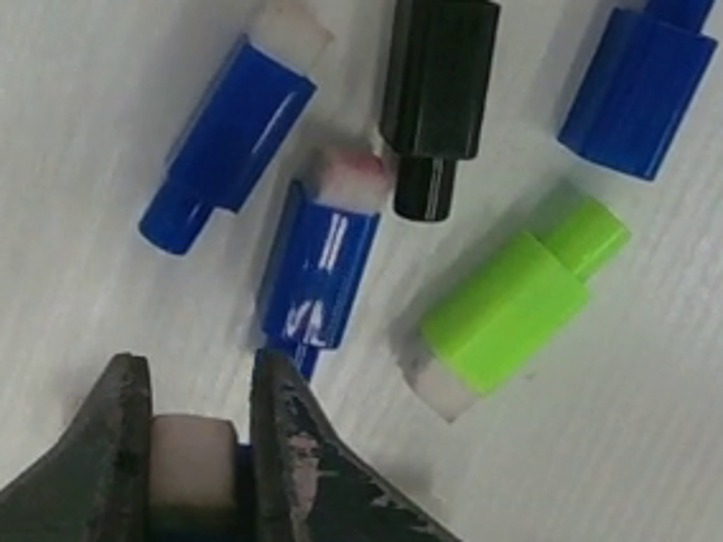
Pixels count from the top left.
- How far is the surface at (441, 232) located from the small blue plastic pen cap at (197, 502)?
Options: 20 millimetres | 10 millimetres | 39 millimetres | 76 millimetres
- 76 millimetres
- Need the closer of the small blue plastic pen cap at (197, 502) and the surface at (456, 197) to the camera.
Options: the small blue plastic pen cap at (197, 502) | the surface at (456, 197)
- the small blue plastic pen cap at (197, 502)
- depth of the surface at (441, 232)
Options: 521 millimetres | 181 millimetres | 366 millimetres | 257 millimetres
- 181 millimetres
- Work out how far the surface at (650, 110) is from the camera's viewpoint.
Options: 168 millimetres | 539 millimetres | 966 millimetres | 301 millimetres
- 168 millimetres
- How far from the camera would you say the surface at (260, 108) is?
Options: 155 millimetres | 74 millimetres
- 155 millimetres
- the camera and the surface at (599, 413) less than 390 millimetres apart?
Options: No | Yes
- Yes
- Depth reading at the surface at (47, 225)?
Options: 78 millimetres | 167 millimetres
- 167 millimetres
- Compute the norm of the vector from the surface at (47, 225) to the surface at (599, 413).
Options: 100 millimetres | 194 millimetres | 52 millimetres
- 100 millimetres
